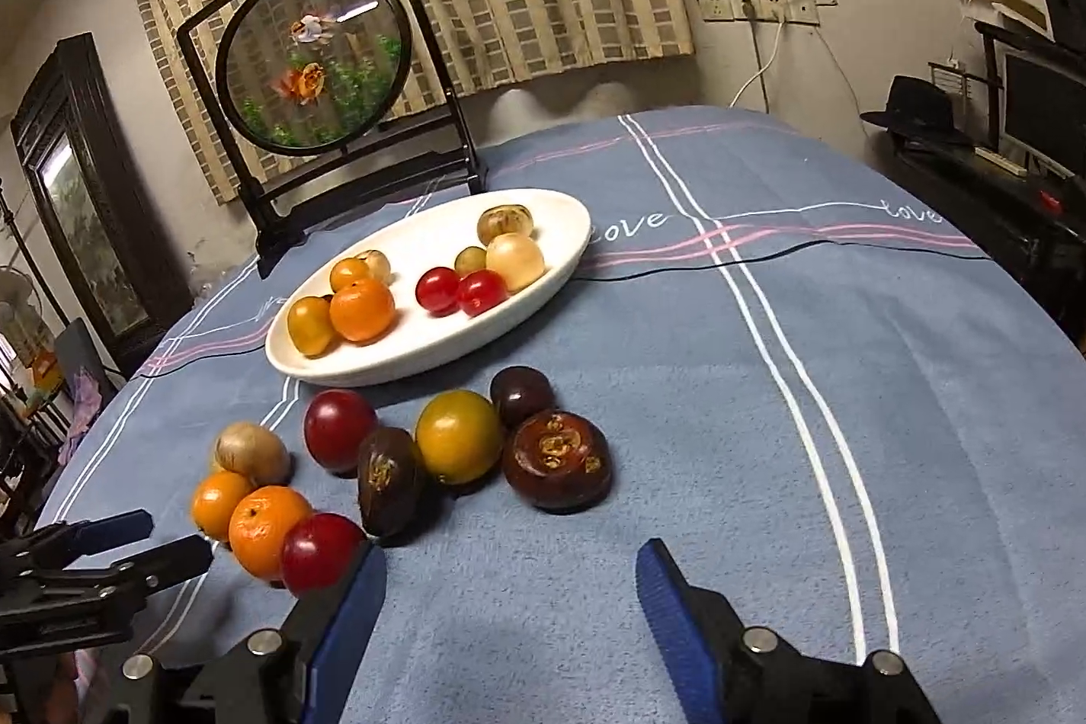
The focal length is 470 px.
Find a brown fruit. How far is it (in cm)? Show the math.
Pixel: (555, 459)
Opposite edges: (503, 461), (610, 461)
Apparent size = 610 - 503 = 107 px
Actual size ~ 4.1 cm
Depth = focal length * actual size / apparent size = 470 * 4.1 / 107 = 18.0 cm
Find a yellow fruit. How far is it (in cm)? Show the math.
Pixel: (458, 431)
Opposite edges: (442, 393), (477, 479)
Apparent size = sqrt((477 - 442)**2 + (479 - 393)**2) = 93 px
Actual size ~ 3.8 cm
Depth = focal length * actual size / apparent size = 470 * 3.8 / 93 = 19.2 cm
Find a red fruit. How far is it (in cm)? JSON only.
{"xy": [339, 418], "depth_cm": 21.4}
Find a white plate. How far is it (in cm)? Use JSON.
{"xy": [428, 238], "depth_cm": 40.5}
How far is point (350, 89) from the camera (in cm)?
48.6
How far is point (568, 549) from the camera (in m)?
0.17
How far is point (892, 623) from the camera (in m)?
0.10
